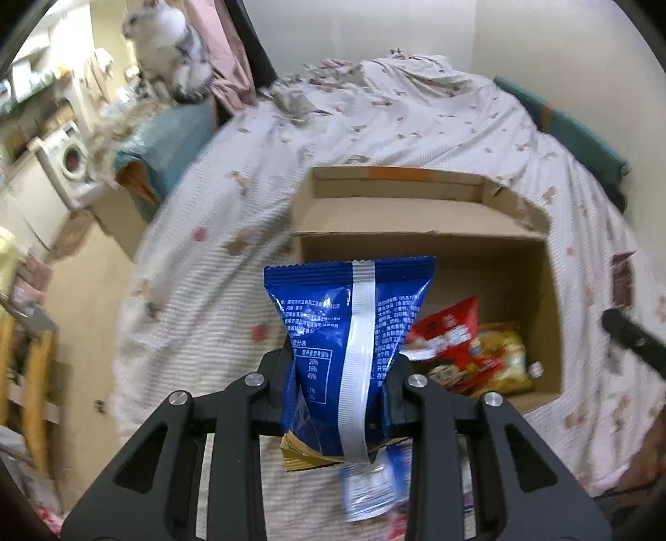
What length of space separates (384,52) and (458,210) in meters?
1.310

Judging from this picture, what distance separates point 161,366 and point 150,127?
0.396 metres

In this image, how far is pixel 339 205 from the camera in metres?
0.324

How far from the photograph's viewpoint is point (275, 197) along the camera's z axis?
1.492ft

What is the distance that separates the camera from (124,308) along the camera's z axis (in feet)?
0.898

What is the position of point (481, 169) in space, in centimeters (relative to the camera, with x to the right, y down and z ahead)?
(35.6, -23.8, 51.6)

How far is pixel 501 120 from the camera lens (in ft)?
2.185

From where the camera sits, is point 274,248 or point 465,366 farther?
point 274,248

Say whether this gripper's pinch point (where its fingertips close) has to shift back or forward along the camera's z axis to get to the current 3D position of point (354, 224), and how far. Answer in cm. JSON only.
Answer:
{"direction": "forward", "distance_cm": 11.0}

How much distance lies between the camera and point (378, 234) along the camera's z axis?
22.3 cm

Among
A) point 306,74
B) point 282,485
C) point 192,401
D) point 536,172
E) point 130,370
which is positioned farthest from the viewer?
point 306,74

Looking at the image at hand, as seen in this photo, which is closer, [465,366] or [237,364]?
[465,366]

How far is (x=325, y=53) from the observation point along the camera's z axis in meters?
0.996

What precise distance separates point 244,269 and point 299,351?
290 mm

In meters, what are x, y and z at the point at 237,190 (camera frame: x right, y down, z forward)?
(-0.178, -0.140, 0.432)

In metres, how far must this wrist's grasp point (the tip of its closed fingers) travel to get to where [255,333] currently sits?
0.207

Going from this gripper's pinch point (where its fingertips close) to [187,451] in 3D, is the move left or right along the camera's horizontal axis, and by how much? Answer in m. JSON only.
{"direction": "left", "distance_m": 0.041}

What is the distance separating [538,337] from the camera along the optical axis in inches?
8.90

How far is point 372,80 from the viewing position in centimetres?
81.8

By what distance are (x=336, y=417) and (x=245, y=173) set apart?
1.596 feet

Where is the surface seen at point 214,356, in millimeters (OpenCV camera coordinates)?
(-148, 110, 279)

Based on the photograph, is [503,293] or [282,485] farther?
[503,293]

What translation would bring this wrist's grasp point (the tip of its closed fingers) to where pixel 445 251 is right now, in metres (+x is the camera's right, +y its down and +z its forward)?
(0.118, -0.052, 0.126)

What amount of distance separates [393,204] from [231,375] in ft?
0.988

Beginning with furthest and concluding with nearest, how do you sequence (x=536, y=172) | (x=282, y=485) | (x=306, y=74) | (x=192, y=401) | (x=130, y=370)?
1. (x=306, y=74)
2. (x=536, y=172)
3. (x=130, y=370)
4. (x=282, y=485)
5. (x=192, y=401)

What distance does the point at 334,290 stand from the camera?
104 mm

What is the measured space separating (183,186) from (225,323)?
25.8cm
